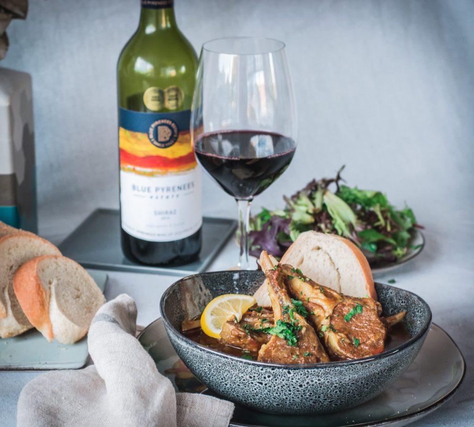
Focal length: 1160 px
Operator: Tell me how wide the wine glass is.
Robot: Roughly 9.4 cm.
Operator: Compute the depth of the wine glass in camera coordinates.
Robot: Roughly 106.2 cm from the viewpoint.
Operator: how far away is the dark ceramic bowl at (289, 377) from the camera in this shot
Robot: About 80.3 cm from the camera.
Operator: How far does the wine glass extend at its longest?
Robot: Around 21.3 cm, longest side.
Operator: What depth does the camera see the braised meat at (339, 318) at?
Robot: The braised meat at (339, 318) sits about 85.1 cm away.
